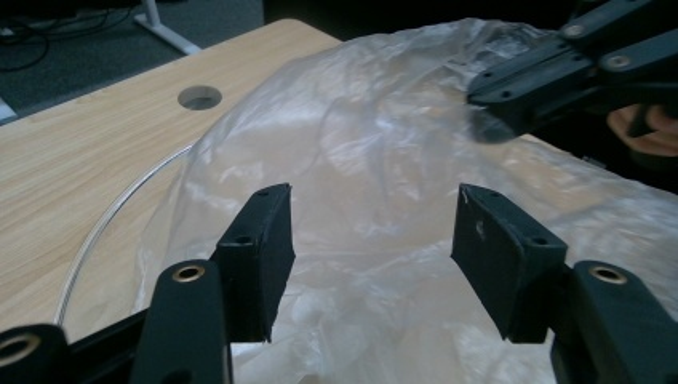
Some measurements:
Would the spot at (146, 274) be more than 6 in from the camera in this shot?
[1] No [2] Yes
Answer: [2]
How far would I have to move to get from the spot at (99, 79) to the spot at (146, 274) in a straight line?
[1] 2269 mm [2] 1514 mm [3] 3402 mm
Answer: [2]
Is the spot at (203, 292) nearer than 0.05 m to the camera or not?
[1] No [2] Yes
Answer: [1]
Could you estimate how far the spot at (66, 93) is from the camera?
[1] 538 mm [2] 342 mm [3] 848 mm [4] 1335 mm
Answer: [4]
